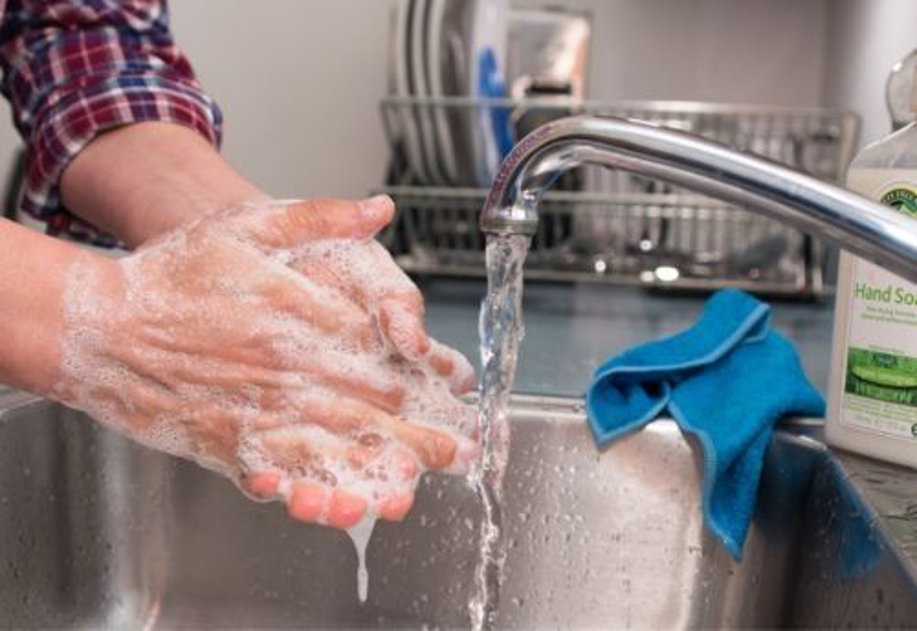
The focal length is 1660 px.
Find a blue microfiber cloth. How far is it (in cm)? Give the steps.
Location: (712, 398)
Opposite edges: (681, 332), (740, 556)
Size in pixels = √((740 − 681)² + (556 − 332)²) = 232 px
Physical size ≈ 12.7 cm
Depth = focal length × physical size ÷ size in pixels = 1660 × 12.7 ÷ 232 = 90.9 cm
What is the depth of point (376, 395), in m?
0.774
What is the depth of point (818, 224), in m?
0.665
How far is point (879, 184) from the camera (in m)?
0.817
